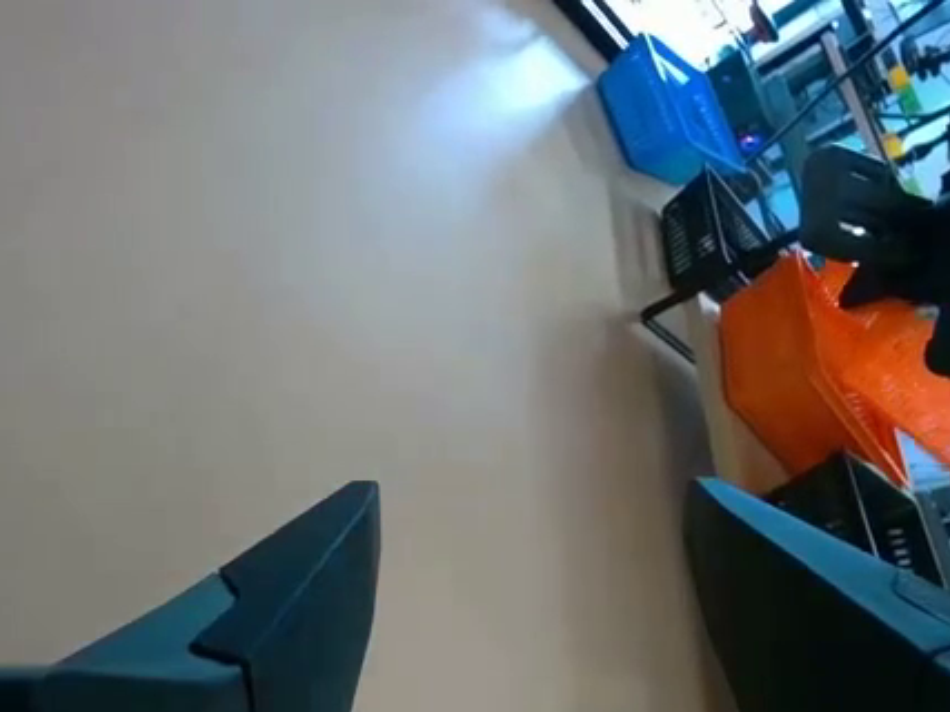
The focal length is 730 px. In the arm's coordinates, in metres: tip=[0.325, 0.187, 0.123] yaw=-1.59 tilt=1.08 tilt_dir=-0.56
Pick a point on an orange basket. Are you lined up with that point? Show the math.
Orange basket: at (786, 332)
Spot straight below the gripper: (162, 644)
Gap right in the image ≈ 0.331 m
Gap up in the image ≈ 0.228 m
Image right, in the arm's axes = (cos(yaw), sin(yaw)) = (cos(-1.59), sin(-1.59)) = (-0.019, -1.000)
Image up, in the arm's axes = (-sin(yaw), cos(yaw)) = (1.000, -0.019)
Move = gap right × image right + gap up × image up = 0.331 × (-0.019, -1.000) + 0.228 × (1.000, -0.019) = (0.222, -0.335) m
Target = tip + move = (0.325, 0.187) + (0.222, -0.335) = (0.547, -0.148) m
Length of the move = √(0.222² + (-0.335)²) = 0.402 m
Lined up (within 0.02 m)? 0.402 ≥ 0.02, so no
